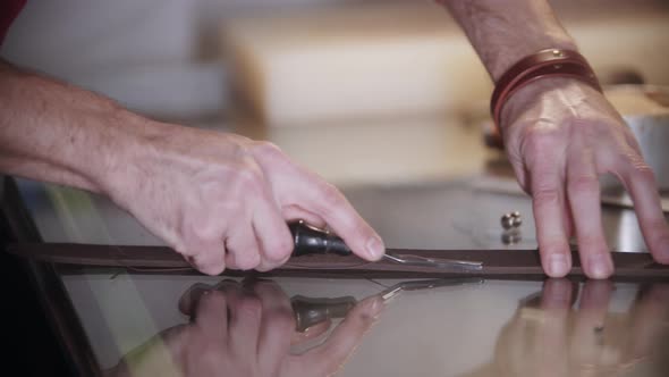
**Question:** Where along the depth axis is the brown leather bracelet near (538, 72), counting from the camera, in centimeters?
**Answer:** 95.9 cm

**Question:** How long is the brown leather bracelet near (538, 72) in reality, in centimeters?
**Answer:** 6.7 cm

